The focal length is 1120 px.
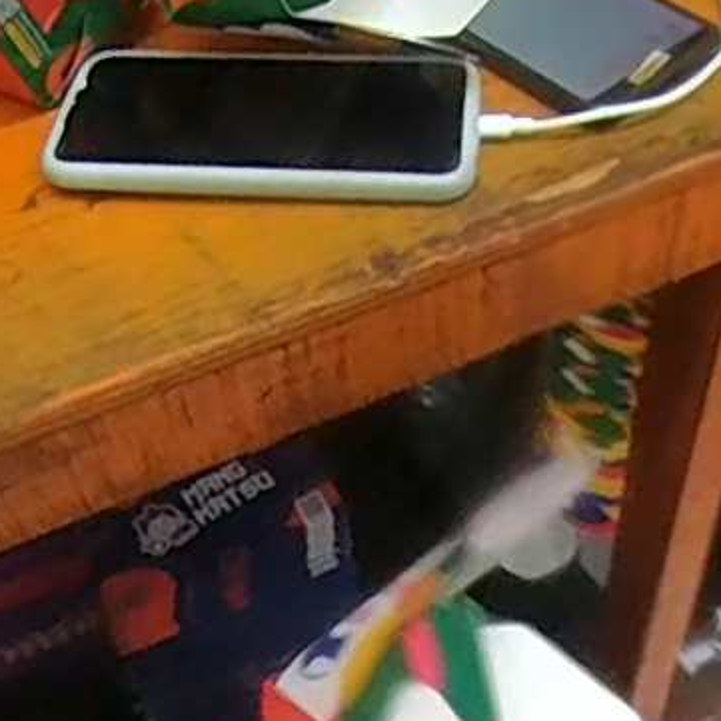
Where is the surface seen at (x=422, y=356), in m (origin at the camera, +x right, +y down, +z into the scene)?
(0.024, -0.002, 0.445)

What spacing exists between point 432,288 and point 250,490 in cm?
42.7

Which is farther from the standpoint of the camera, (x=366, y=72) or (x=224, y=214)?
(x=366, y=72)

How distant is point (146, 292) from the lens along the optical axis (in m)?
0.413

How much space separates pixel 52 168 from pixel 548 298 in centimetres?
20.5

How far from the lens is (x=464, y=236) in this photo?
0.417 m

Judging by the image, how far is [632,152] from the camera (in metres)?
0.440

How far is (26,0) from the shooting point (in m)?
0.444

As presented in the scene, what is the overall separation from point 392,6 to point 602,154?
0.420ft

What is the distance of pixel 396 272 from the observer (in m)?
0.408

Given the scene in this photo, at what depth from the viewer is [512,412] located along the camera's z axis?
108.8 centimetres

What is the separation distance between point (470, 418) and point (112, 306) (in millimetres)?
734

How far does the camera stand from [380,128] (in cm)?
48.8

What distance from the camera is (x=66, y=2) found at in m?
0.463

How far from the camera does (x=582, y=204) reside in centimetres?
42.8

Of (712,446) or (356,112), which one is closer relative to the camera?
(356,112)

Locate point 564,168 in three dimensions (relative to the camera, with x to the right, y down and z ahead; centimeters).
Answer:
(8.0, -7.5, 43.7)

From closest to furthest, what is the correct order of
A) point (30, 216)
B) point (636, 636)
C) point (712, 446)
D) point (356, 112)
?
point (30, 216), point (356, 112), point (712, 446), point (636, 636)

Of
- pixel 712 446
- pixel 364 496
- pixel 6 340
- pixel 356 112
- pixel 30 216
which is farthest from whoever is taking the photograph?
pixel 364 496

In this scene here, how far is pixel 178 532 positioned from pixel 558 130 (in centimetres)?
46.2

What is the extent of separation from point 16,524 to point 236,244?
13.2 centimetres

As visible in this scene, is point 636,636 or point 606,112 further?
point 636,636

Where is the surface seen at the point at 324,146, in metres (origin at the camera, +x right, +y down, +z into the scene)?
(-0.016, -0.096, 0.501)
